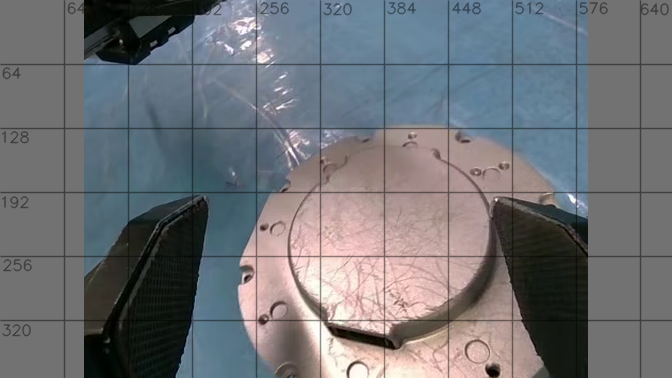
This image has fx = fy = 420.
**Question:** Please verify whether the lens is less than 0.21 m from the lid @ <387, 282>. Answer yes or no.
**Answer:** Yes.

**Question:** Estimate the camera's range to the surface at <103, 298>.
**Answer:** The camera's distance to the surface at <103, 298> comes out to 0.059 m.

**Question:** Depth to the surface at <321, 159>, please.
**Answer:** The z-distance from the camera to the surface at <321, 159> is 0.144 m.

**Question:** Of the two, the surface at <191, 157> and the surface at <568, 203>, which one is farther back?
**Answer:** Of the surface at <191, 157> and the surface at <568, 203>, the more distant from the viewpoint is the surface at <191, 157>.

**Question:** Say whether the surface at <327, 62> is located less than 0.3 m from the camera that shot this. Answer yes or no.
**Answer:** Yes.

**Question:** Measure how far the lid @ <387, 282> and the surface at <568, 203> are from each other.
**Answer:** The real-world distance between the lid @ <387, 282> and the surface at <568, 203> is approximately 0.084 m.

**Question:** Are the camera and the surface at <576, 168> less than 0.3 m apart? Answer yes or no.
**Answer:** Yes.

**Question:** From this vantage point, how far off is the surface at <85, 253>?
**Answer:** From the viewpoint of this photo, the surface at <85, 253> is 0.232 m away.

